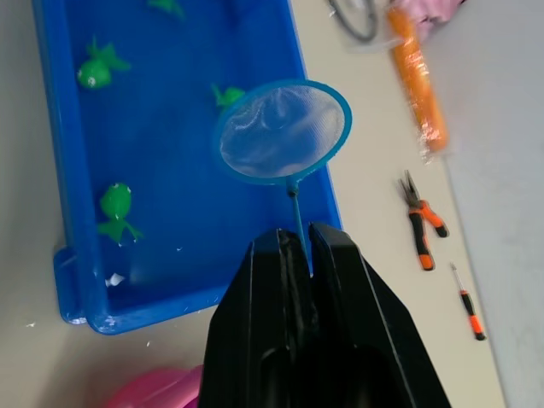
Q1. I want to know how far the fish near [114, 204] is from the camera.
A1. Roughly 8.9 in from the viewpoint.

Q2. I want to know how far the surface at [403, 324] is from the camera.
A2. Roughly 2.4 in from the viewpoint.

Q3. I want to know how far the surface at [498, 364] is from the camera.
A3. Roughly 24.2 in from the viewpoint.

